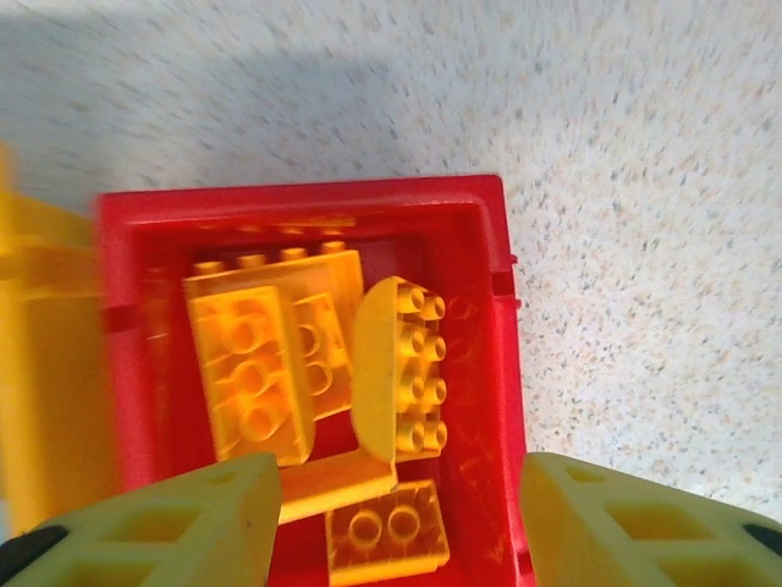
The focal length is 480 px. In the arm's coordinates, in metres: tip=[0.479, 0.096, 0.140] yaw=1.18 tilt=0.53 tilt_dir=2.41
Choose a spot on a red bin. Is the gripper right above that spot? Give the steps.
Red bin: pixel (307, 202)
Going straight down, the gripper lands at: (356, 402)
Offset right in the image ≈ -0.018 m
Offset up in the image ≈ 0.064 m
Image right, in the arm's axes = (cos(yaw), sin(yaw)) = (cos(1.18), sin(1.18)) = (0.381, 0.925)
Image up, in the arm's axes = (-sin(yaw), cos(yaw)) = (-0.925, 0.381)
Move = offset right · image right + offset up · image up = -0.018 · (0.381, 0.925) + 0.064 · (-0.925, 0.381) = (-0.066, 0.008) m
New position = tip + move = (0.479, 0.096) + (-0.066, 0.008) = (0.413, 0.104) m
Length of the move = √((-0.066)² + 0.008²) = 0.066 m
Lined up (within 0.02 m)? 0.066 ≥ 0.02, so no
